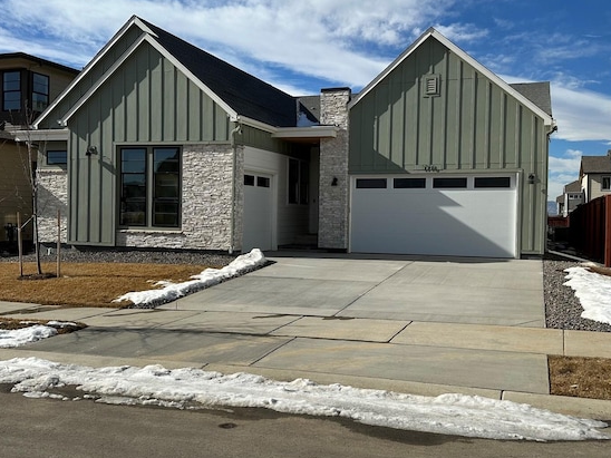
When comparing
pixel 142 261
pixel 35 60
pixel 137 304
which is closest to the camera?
pixel 137 304

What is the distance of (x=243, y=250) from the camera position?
1781cm

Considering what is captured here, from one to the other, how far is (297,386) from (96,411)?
1.93m

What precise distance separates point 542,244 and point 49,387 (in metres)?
14.3

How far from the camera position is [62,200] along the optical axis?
785 inches

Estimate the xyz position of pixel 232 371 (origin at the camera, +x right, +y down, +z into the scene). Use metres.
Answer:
(-0.82, 1.61, 6.96)

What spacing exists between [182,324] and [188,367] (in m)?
2.53

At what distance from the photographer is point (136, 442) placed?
16.0 ft

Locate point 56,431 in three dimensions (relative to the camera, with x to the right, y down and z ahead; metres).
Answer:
(-2.05, 1.67, 5.13)

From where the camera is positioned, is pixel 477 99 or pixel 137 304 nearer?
pixel 137 304

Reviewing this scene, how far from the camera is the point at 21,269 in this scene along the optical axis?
1418 centimetres

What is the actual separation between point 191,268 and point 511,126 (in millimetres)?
9748

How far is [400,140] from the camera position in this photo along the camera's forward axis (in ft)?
60.9

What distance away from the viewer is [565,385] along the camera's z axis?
20.3ft

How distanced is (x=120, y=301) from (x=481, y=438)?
822cm

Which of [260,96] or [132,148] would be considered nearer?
[132,148]

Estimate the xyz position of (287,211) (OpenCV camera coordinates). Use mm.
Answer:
(-623, -608, 20932)

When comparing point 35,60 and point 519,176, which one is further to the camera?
point 35,60

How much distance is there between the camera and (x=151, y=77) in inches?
705

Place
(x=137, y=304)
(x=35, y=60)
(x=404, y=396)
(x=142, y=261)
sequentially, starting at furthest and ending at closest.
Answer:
1. (x=35, y=60)
2. (x=142, y=261)
3. (x=137, y=304)
4. (x=404, y=396)

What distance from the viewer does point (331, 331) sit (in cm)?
892

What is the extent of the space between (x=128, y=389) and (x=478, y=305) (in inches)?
259

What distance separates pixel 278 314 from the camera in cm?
1042
